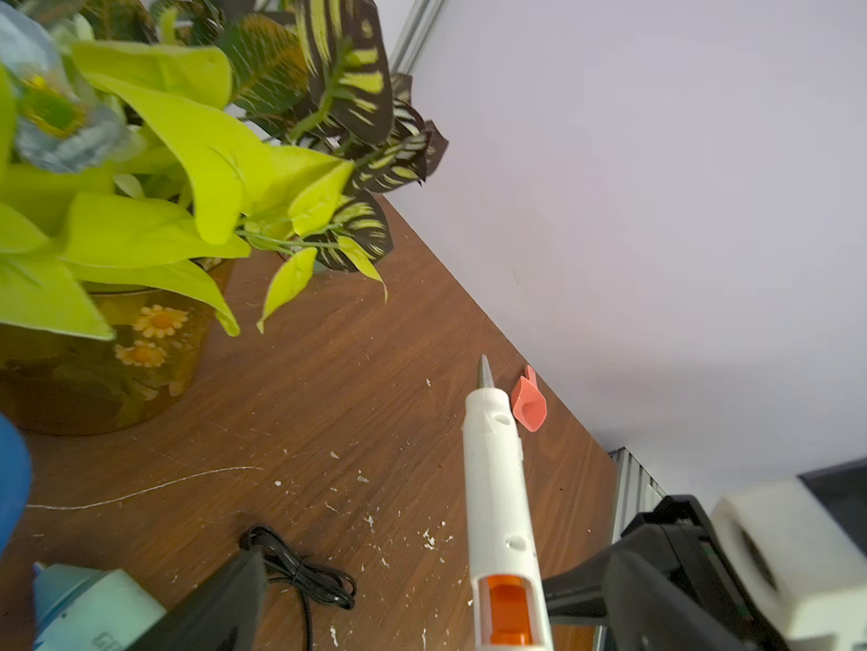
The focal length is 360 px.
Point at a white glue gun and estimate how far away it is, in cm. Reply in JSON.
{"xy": [512, 625], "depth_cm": 11.1}
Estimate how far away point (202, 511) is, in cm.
27.1
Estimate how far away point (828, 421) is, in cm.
50.2
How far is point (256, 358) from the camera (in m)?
0.354
